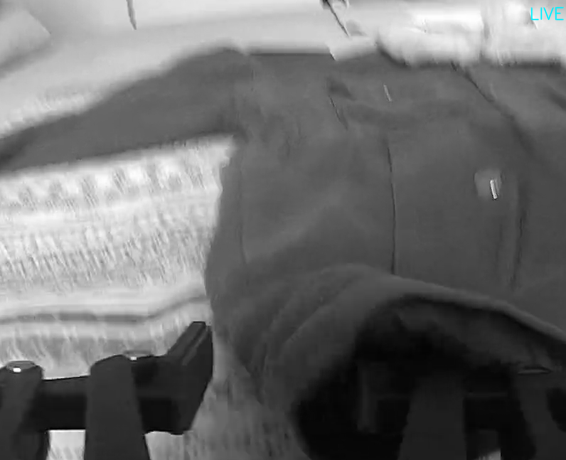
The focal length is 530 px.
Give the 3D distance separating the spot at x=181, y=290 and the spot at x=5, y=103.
roughly 64.5 cm
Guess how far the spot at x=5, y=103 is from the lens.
roughly 72.3 cm
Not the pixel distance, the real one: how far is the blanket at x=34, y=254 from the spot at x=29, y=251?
roughly 0.6 cm
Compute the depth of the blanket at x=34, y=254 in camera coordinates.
roughly 29.4 cm
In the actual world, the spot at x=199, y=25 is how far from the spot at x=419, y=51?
roughly 85.3 cm
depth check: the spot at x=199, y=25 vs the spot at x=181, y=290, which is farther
the spot at x=199, y=25
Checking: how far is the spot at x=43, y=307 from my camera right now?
roughly 24.4 cm
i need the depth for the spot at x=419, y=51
roughly 58.5 cm
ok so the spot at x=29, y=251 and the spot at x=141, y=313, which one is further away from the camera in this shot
the spot at x=29, y=251
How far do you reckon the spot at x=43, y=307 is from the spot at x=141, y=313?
roughly 5.4 cm
